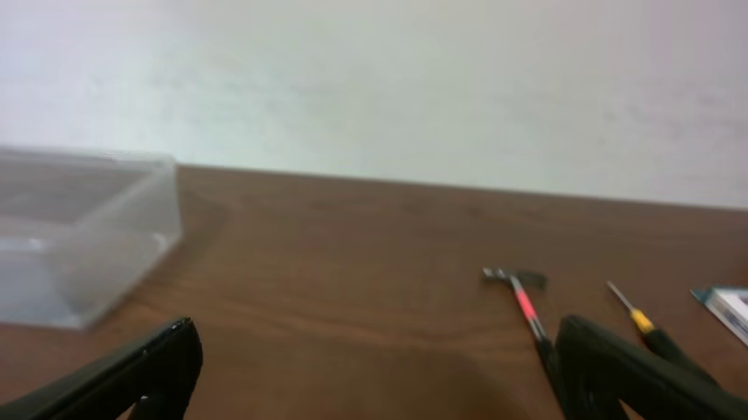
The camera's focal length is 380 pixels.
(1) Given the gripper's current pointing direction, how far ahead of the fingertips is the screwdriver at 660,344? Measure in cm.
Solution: 17.2 cm
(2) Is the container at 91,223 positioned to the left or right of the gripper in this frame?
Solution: left
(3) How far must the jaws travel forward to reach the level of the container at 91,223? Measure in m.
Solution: 0.194 m
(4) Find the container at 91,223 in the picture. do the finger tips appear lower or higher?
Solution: lower
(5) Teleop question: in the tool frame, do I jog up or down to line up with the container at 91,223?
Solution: down
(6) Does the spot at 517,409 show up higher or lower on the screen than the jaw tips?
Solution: lower
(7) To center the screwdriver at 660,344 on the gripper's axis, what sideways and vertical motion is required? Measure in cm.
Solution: right by 24.6 cm and down by 16.7 cm
